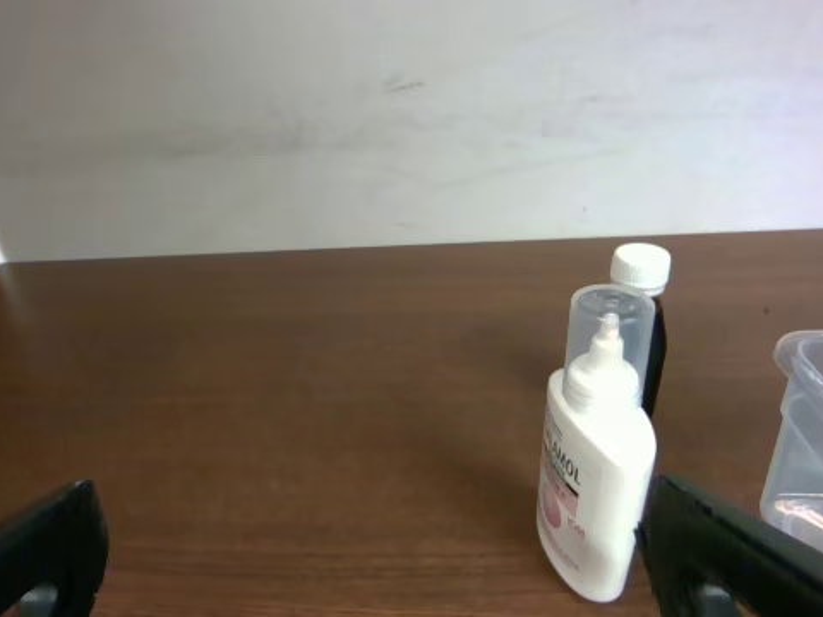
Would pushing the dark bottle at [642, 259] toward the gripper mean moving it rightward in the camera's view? No
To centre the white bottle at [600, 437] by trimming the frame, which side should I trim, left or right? Left
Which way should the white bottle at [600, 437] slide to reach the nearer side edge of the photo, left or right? Right
